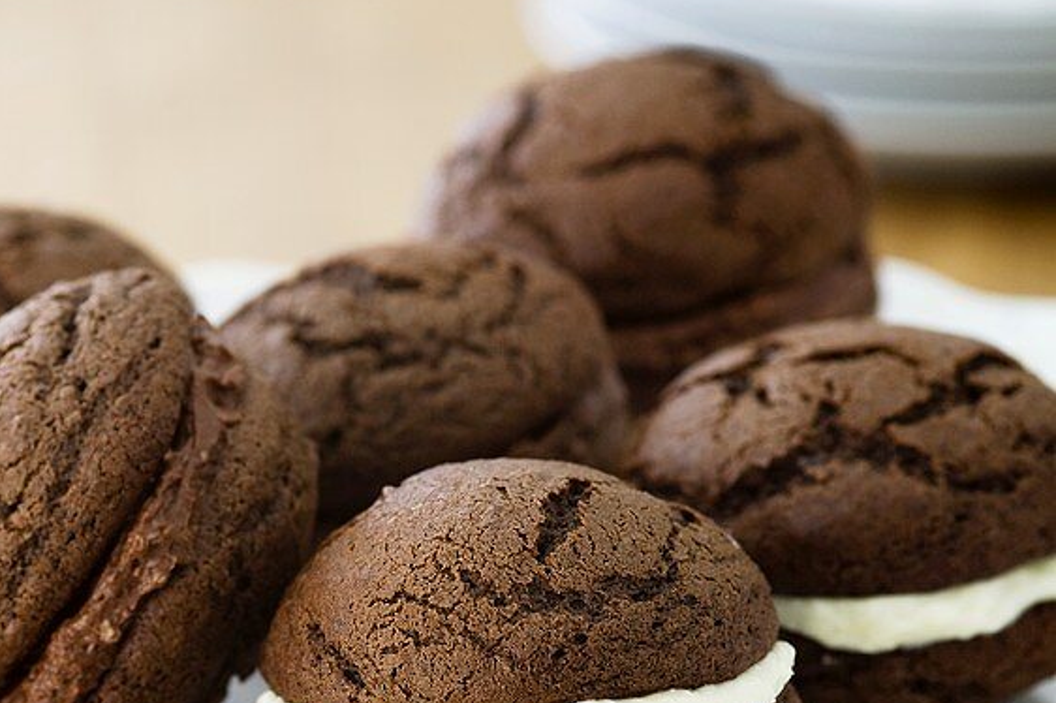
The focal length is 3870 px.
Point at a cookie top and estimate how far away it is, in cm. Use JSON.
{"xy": [513, 598], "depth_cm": 48.9}
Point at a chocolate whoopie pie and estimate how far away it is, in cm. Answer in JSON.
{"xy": [523, 694], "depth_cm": 48.4}
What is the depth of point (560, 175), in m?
0.63
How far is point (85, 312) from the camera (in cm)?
52.4
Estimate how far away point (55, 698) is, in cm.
50.7
